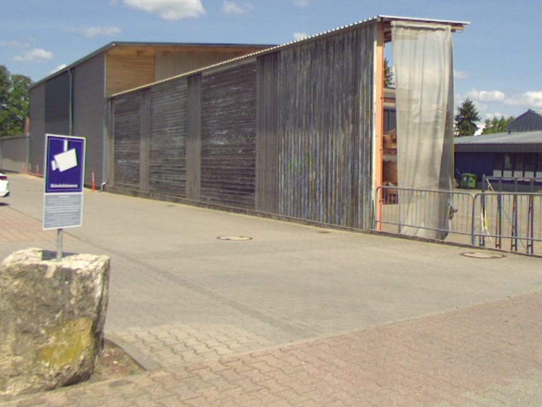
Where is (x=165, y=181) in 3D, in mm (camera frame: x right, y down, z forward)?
(-4479, -902, 26106)

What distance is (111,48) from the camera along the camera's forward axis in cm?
3219

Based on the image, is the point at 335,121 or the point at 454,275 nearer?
the point at 454,275

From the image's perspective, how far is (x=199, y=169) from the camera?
75.7 feet

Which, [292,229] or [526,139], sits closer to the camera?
[292,229]

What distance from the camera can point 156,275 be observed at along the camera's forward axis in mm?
8100

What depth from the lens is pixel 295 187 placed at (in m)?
17.4

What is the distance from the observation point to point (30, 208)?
20.1 meters

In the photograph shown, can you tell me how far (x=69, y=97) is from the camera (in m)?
39.5

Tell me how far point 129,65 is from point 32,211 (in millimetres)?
16792

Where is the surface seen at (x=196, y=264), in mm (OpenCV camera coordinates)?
(-1099, 857, 9100)

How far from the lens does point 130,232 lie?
44.3 ft

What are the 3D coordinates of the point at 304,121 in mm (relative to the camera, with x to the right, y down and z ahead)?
(928, -2202, 16918)

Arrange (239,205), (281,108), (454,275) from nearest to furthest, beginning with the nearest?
(454,275)
(281,108)
(239,205)

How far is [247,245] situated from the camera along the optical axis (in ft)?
38.0

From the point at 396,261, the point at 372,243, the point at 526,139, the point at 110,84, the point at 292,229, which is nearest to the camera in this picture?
the point at 396,261

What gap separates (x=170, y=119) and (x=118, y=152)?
24.2ft

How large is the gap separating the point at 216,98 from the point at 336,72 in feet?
23.2

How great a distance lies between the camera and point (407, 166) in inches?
564

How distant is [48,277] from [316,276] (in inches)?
137

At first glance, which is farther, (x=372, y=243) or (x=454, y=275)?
(x=372, y=243)

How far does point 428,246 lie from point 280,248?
9.43ft

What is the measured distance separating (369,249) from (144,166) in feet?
62.0
